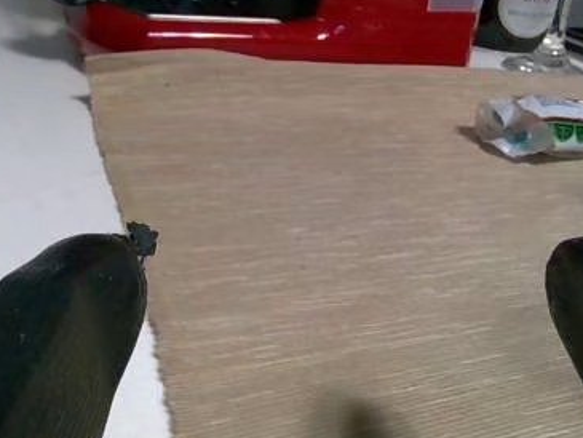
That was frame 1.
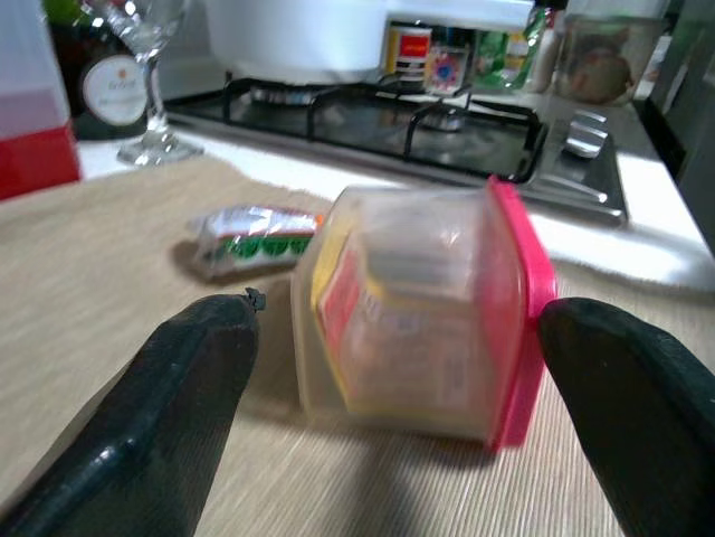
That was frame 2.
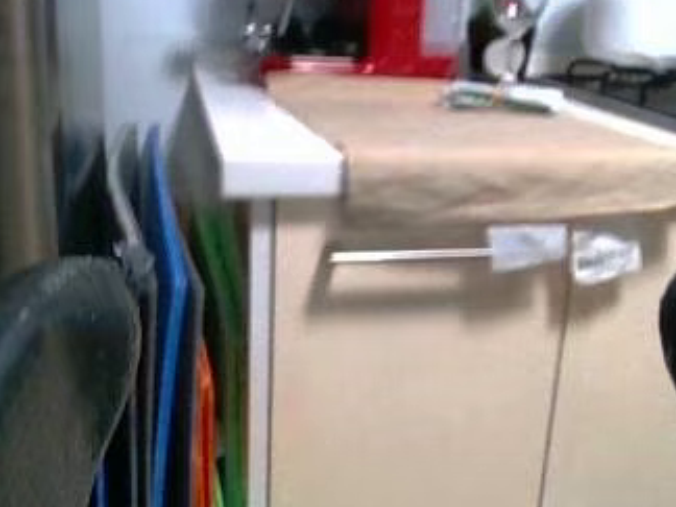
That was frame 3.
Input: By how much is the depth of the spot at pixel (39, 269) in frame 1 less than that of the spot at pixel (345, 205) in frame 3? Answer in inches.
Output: 23 in.
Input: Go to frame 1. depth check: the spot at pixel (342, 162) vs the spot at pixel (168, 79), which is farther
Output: The spot at pixel (168, 79).
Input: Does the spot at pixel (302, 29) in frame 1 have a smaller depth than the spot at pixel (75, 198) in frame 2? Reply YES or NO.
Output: NO.
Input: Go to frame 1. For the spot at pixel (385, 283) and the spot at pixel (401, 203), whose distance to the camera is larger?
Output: The spot at pixel (401, 203).
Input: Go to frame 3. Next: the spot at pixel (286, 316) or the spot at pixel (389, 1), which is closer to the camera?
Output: The spot at pixel (286, 316).
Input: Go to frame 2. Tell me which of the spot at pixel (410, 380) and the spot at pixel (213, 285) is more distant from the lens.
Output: The spot at pixel (213, 285).
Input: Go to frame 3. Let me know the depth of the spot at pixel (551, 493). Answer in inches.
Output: 33 in.
